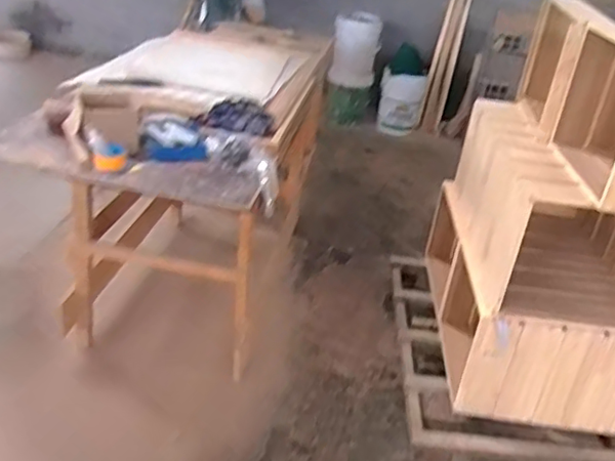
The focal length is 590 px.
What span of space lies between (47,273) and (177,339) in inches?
18.45

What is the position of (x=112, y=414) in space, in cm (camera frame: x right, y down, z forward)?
(-54.3, 51.2, 167.0)

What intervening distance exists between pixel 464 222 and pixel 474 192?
10.7 cm

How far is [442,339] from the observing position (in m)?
2.015

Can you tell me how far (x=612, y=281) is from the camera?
1.748m

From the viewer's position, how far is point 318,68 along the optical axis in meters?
2.260

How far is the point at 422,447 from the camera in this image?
162.1 centimetres

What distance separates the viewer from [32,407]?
1.626 metres

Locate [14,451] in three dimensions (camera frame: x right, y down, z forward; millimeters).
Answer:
(-745, 563, 1535)

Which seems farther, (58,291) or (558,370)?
(58,291)

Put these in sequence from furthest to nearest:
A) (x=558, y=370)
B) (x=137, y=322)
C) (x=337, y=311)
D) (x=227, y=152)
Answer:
1. (x=337, y=311)
2. (x=137, y=322)
3. (x=558, y=370)
4. (x=227, y=152)

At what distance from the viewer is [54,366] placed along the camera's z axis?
5.654 ft

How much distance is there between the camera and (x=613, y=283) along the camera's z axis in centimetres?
174.2

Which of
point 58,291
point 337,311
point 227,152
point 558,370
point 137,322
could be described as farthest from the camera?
point 337,311

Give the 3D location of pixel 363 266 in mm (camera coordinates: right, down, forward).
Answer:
(234, 152, 2483)

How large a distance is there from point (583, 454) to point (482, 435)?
288 millimetres

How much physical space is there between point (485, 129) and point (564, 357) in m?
0.758

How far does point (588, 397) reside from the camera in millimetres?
1674

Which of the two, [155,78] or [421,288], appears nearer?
[155,78]

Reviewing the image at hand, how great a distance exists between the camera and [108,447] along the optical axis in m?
1.601

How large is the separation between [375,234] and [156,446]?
52.78 inches

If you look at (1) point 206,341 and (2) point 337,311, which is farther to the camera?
(2) point 337,311

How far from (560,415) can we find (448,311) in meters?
0.477
